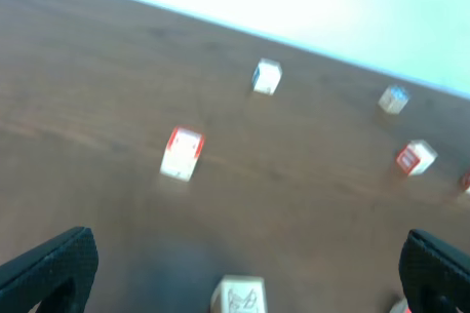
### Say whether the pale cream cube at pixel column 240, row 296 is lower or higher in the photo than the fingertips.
Lower

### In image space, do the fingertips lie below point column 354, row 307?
No

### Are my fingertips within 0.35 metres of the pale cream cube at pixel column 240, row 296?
Yes

